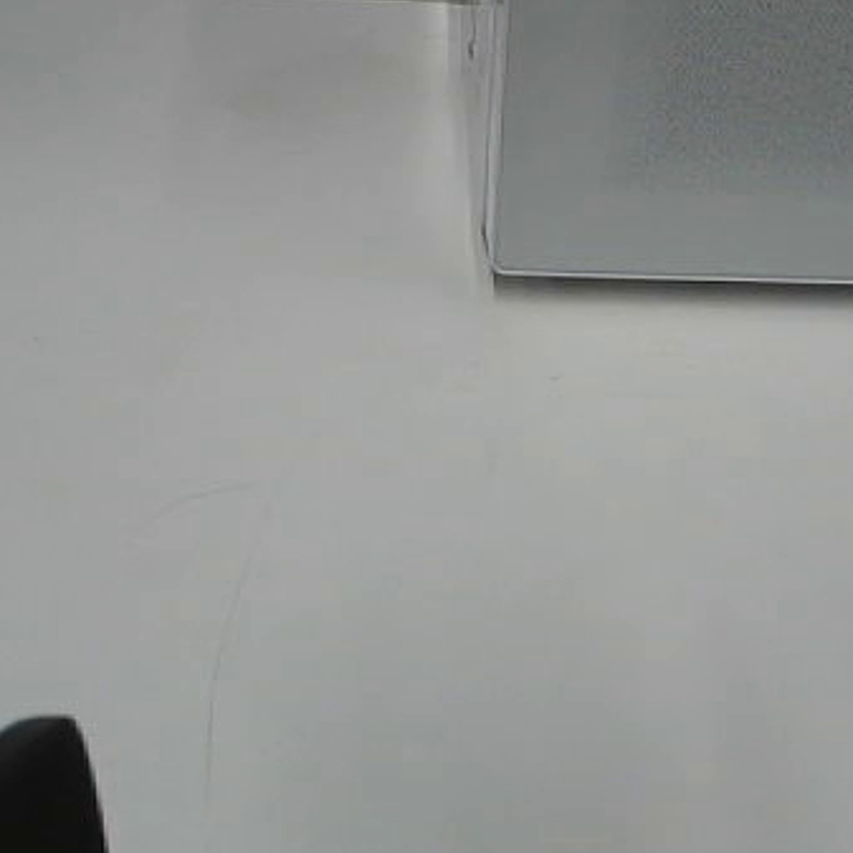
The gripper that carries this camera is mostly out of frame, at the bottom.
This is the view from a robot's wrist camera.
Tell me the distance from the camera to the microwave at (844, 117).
46.5 centimeters
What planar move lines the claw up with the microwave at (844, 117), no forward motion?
right by 9.6 centimeters; up by 4.1 centimeters
